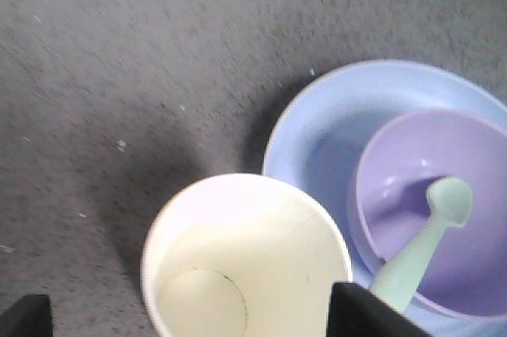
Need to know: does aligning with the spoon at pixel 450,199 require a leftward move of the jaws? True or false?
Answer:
false
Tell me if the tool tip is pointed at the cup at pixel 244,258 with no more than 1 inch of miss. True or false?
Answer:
false
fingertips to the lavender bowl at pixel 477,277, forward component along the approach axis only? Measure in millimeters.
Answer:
189 millimeters
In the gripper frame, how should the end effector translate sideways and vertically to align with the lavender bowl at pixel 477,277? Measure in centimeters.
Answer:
right 19.2 centimeters, then down 10.4 centimeters
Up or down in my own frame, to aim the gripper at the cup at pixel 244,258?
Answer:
down
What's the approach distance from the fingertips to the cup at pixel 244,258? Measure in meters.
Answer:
0.146 meters
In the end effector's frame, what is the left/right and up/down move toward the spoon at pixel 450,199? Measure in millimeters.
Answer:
right 184 millimeters, then down 64 millimeters
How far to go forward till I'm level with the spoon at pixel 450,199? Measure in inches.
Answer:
8.8 inches
